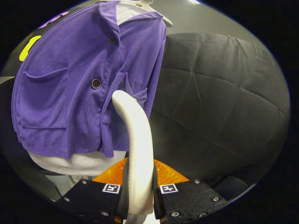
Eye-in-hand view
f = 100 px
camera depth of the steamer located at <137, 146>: 11.3 cm
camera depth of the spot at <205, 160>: 44.6 cm
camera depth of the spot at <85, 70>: 13.9 cm
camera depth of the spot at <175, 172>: 9.3 cm
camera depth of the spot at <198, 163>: 46.9 cm
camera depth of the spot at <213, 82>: 47.7 cm
